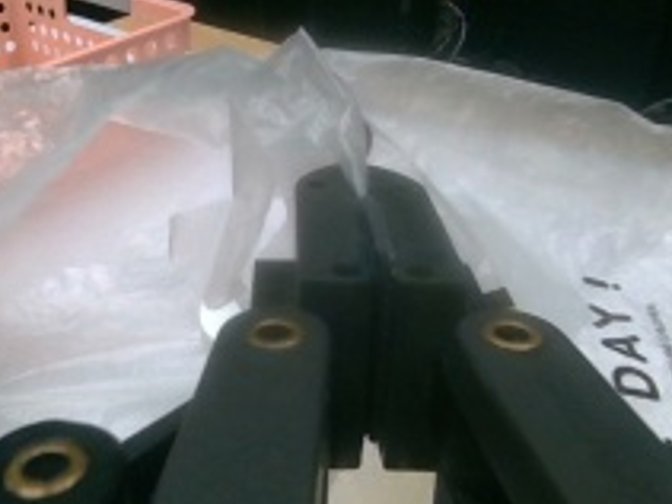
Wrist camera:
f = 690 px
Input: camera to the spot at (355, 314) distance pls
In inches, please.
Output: It's 3.2 in away.
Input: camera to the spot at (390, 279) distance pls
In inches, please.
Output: It's 3.2 in away.
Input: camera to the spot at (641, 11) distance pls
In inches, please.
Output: It's 64.0 in away.
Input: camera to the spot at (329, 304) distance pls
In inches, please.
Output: It's 3.2 in away.
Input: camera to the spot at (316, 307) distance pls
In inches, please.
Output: It's 3.2 in away.
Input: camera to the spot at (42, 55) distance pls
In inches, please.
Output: It's 20.7 in away.
